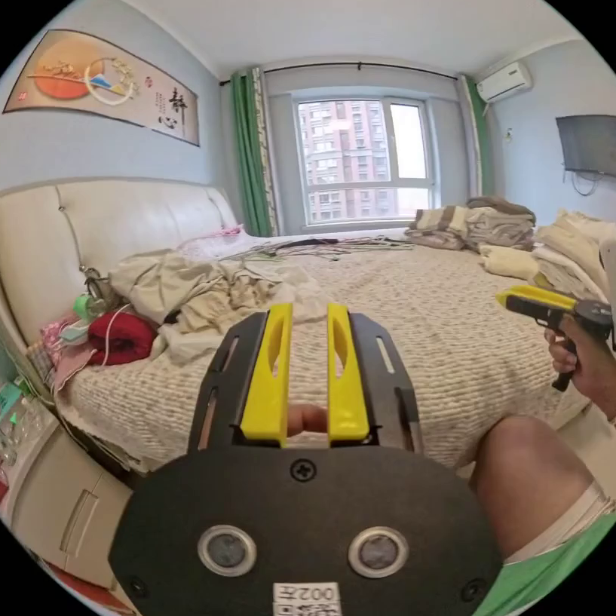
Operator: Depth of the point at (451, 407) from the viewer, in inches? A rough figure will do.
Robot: 10 in
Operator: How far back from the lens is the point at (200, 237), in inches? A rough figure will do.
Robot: 48 in
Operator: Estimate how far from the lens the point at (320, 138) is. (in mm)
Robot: 2082 mm
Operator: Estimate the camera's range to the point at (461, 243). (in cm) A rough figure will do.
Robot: 94 cm
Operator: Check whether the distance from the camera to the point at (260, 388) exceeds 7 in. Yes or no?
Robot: no
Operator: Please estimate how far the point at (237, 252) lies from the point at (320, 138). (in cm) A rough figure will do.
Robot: 197 cm
